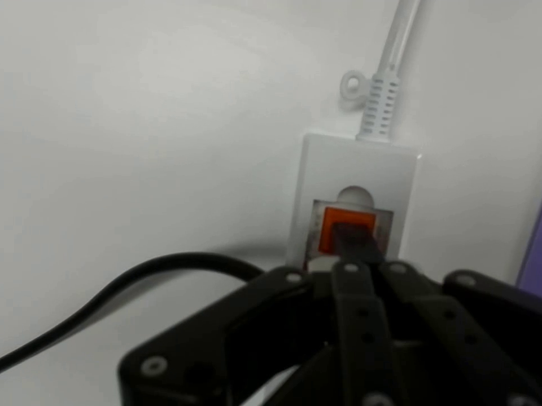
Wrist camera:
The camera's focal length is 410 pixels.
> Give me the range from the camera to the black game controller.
no black game controller in view
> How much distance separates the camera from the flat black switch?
flat black switch not visible
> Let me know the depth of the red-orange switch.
roughly 16.9 centimetres
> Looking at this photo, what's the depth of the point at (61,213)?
roughly 22.1 centimetres
